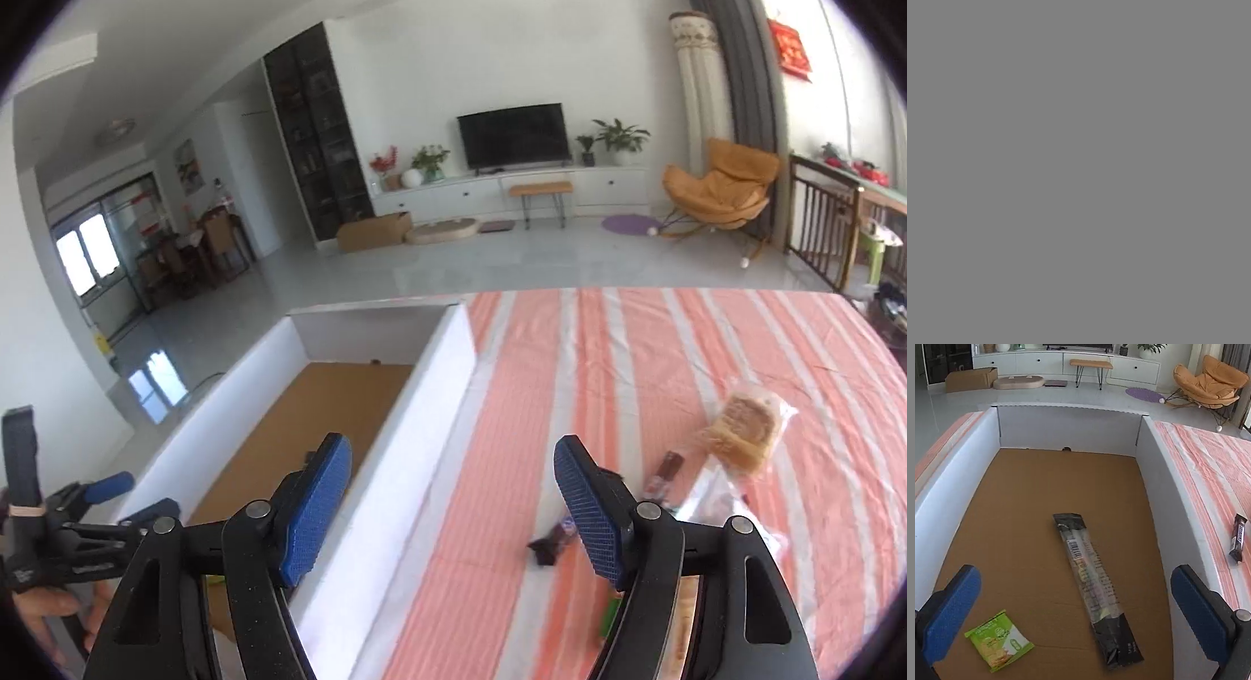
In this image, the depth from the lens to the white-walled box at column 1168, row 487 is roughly 296 mm.
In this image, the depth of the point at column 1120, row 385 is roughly 2473 mm.
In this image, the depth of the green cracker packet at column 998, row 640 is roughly 204 mm.
